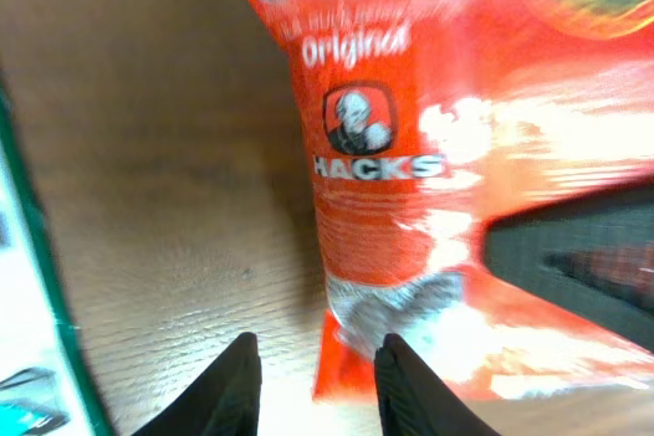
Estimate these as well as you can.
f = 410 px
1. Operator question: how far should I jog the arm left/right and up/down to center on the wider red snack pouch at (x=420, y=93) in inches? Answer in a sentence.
Pointing the fingers straight at the wider red snack pouch at (x=420, y=93) calls for a shift of 1.0 in to the right and 2.2 in up.
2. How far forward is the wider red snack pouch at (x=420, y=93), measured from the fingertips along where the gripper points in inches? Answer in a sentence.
The forward offset of the wider red snack pouch at (x=420, y=93) from the gripper's fingertips along the gripper's axis is 1.0 in.
